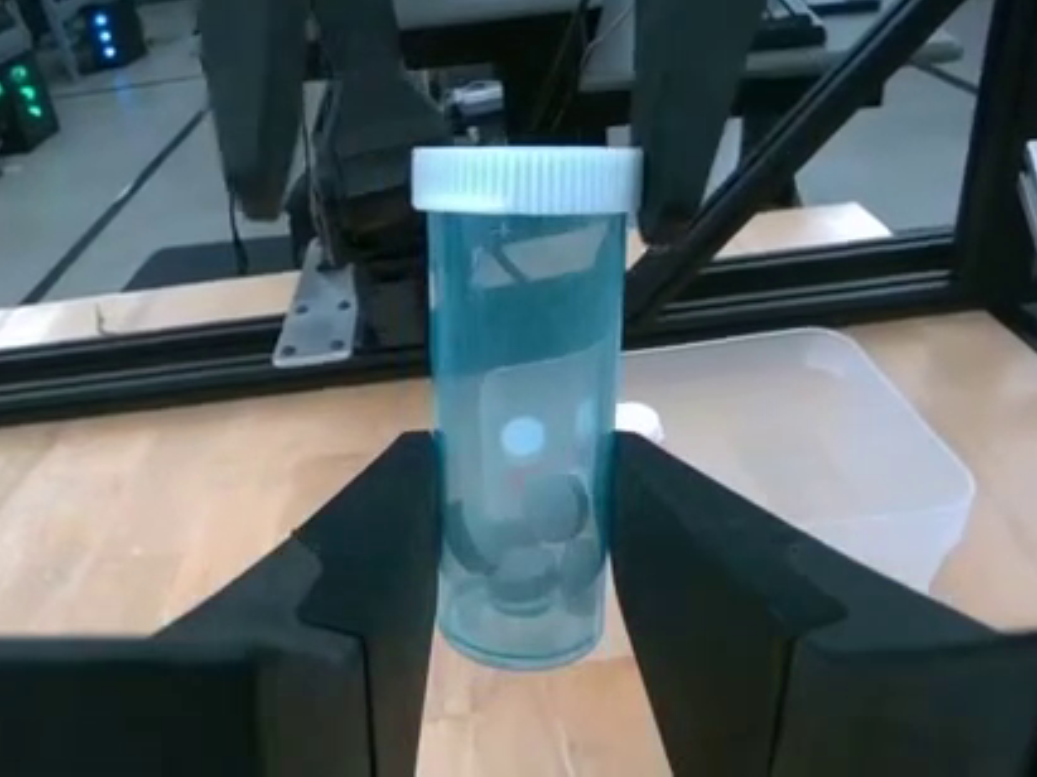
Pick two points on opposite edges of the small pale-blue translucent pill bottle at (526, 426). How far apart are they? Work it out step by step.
Actual span ≈ 6.2 cm
Edge pixels: (526, 147), (526, 669)
Span in the image = 669 - 147 = 522 px
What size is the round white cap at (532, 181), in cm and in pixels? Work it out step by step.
Actual span ≈ 2.5 cm
Edge pixels: (412, 181), (639, 181)
Span in the image = 639 - 412 = 227 px
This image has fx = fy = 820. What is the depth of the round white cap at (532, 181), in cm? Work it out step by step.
Distance = focal length × actual span / span in the image = 820 × 2.5 / 227 = 9.0 cm
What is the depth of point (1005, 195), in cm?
45.7
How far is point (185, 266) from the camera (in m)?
2.841
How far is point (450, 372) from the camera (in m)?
0.098
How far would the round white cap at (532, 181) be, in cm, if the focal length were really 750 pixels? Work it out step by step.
Distance = focal length × actual span / span in the image = 750 × 2.5 / 227 = 8.3 cm
